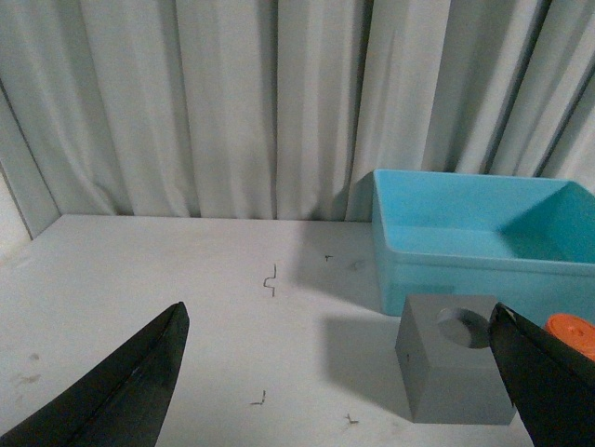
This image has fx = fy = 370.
| gripper line-up move for the round-recess cube @ 453,372 | 12 cm to the right, then 18 cm down |
| gripper advance needed to reach the round-recess cube @ 453,372 | 13 cm |
